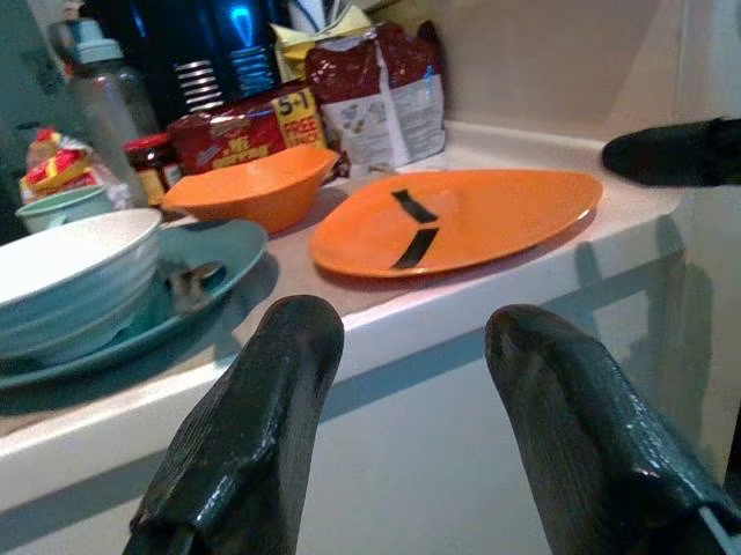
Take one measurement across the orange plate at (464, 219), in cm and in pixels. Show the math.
Real span ≈ 22.2 cm
Edges: (314, 232), (595, 209)
Apparent span = √((595 − 314)² + (232 − 209)²) = 282 px
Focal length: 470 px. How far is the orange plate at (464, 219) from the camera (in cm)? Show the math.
Distance = focal length × real span ÷ apparent span = 470 × 22.2 ÷ 282 = 37.0 cm
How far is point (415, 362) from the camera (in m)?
0.33
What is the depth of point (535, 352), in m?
0.08
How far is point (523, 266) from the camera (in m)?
0.31
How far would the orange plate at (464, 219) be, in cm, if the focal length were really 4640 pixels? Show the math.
Distance = focal length × real span ÷ apparent span = 4640 × 22.2 ÷ 282 = 365.3 cm
